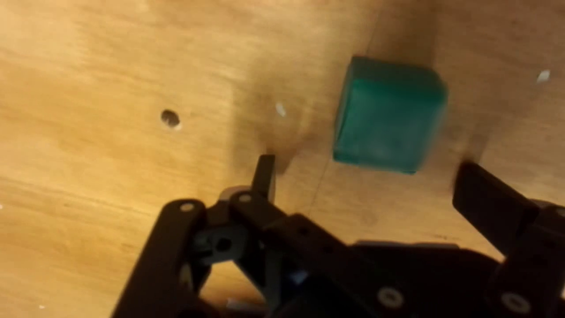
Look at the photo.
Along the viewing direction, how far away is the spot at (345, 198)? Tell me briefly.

The spot at (345, 198) sits 16.5 centimetres from the camera.

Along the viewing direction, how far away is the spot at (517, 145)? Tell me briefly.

The spot at (517, 145) sits 14.0 centimetres from the camera.

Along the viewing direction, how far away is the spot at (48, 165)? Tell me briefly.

The spot at (48, 165) sits 17.1 centimetres from the camera.

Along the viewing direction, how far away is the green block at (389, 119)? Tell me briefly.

The green block at (389, 119) sits 11.3 centimetres from the camera.

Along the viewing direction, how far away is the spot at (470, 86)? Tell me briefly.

The spot at (470, 86) sits 13.1 centimetres from the camera.

